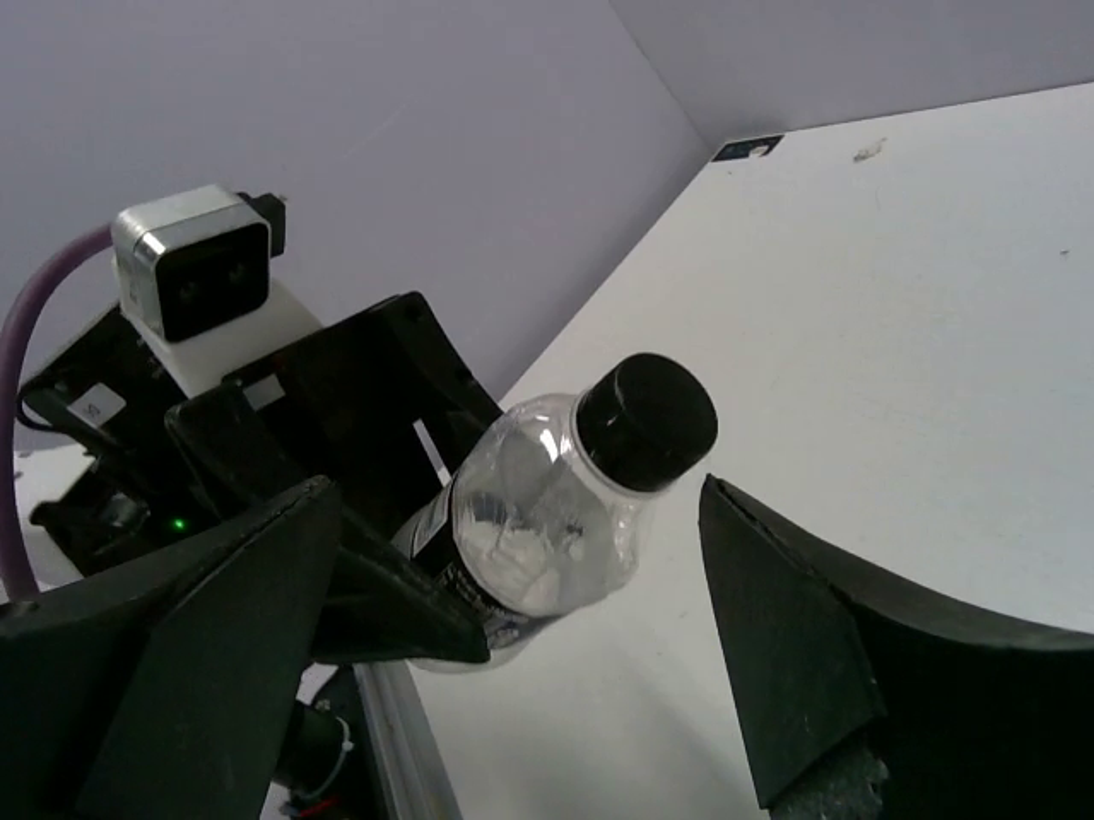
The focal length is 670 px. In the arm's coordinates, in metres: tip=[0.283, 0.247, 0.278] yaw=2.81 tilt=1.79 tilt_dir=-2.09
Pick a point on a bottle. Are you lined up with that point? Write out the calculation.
Bottle: at (547, 504)
Going straight down, the gripper lands: below the image
Error right in the image ~ -0.005 m
Error up in the image ~ 0.015 m
Image right, in the arm's axes = (cos(yaw), sin(yaw)) = (cos(2.81), sin(2.81)) = (-0.946, 0.326)
Image up, in the arm's axes = (-sin(yaw), cos(yaw)) = (-0.326, -0.946)
Move = error right * image right + error up * image up = -0.005 * (-0.946, 0.326) + 0.015 * (-0.326, -0.946) = (0.000, -0.016) m
Goal = tip + move = (0.283, 0.247) + (0.000, -0.016) = (0.283, 0.231) m
Length of the move = sqrt(0.000**2 + (-0.016)**2) = 0.016 m
Lined up (within 0.02 m)? 0.016 < 0.02, so yes
